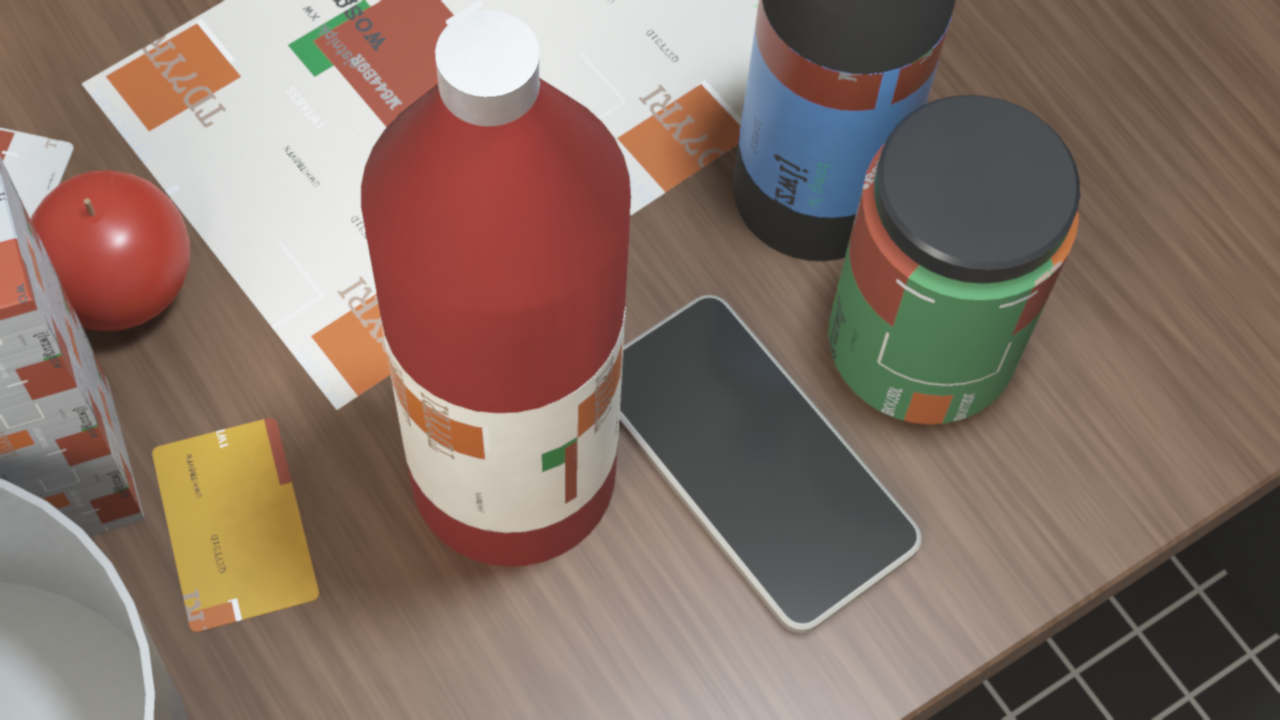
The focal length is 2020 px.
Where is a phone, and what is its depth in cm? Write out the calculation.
Pixel: (760, 465)
Opposite edges: (651, 329), (863, 592)
Apparent size = √((863 - 651)² + (592 - 329)²) = 338 px
Actual size ≈ 14.9 cm
Distance from the camera = focal length × actual size / apparent size = 2020 × 14.9 / 338 = 89.0 cm
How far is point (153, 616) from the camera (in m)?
0.83
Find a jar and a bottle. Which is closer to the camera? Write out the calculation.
Jar: at (952, 257), depth ≈ 75.7 cm
Bottle: at (502, 296), depth ≈ 63.6 cm
Depths: 63.6 < 75.7
Closer: bottle
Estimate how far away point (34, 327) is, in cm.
68.8
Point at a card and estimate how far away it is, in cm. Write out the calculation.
Pixel: (234, 525)
Opposite edges: (171, 540), (298, 509)
Apparent size = √((298 - 171)² + (540 - 509)²) = 131 px
Actual size ≈ 5.4 cm
Distance from the camera = focal length × actual size / apparent size = 2020 × 5.4 / 131 = 83.3 cm
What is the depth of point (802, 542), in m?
0.85
